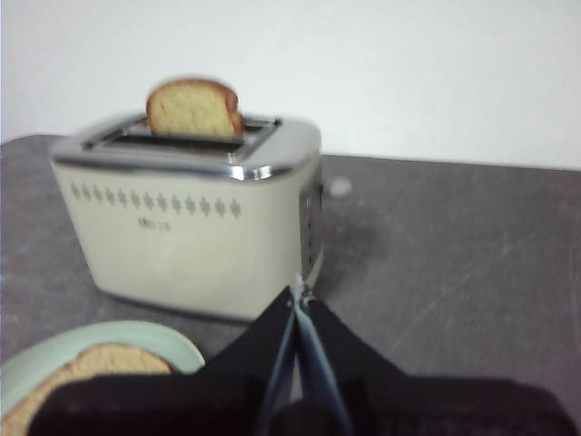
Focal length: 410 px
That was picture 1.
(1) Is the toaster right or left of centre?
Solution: left
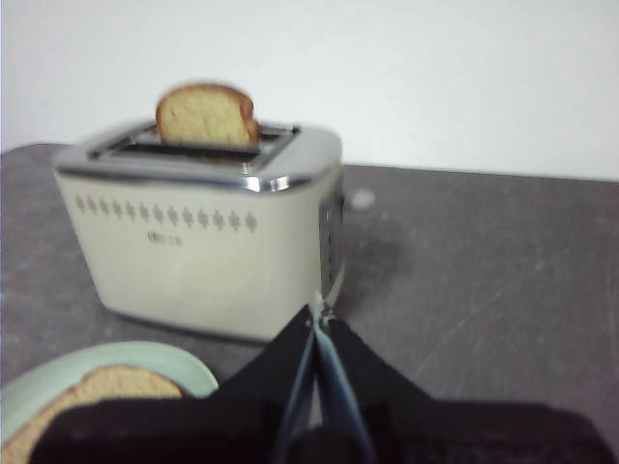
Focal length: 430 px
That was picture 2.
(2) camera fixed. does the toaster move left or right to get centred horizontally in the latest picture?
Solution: right
